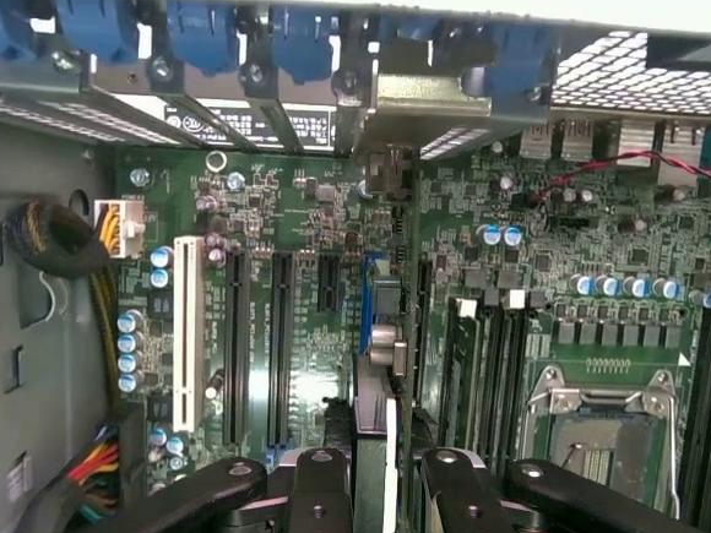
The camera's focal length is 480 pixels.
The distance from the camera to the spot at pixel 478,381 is 8.9 in.
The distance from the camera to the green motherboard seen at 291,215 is 8.5 in.
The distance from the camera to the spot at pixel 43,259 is 5.9 in.
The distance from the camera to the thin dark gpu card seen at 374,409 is 5.2 in.
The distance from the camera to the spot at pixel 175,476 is 8.9 in.
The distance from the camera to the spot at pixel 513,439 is 9.0 in.
